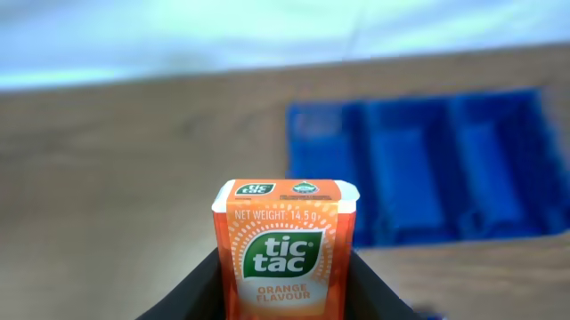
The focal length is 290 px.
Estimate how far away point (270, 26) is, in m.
0.362
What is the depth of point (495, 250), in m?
0.362
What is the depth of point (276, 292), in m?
0.081
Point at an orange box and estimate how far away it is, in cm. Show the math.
Location: (283, 219)
Opposite edges: (219, 249), (350, 249)
Size in the image = 350 - 219 = 131 px
True size ≈ 3.6 cm
Distance from the camera = focal length * true size / size in the image = 290 * 3.6 / 131 = 8.0 cm
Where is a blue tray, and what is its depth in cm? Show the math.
Location: (450, 161)
Opposite edges: (424, 97), (432, 243)
Size in the image = sqrt((432 - 424)^2 + (243 - 97)^2) = 146 px
True size ≈ 18.0 cm
Distance from the camera = focal length * true size / size in the image = 290 * 18.0 / 146 = 35.8 cm
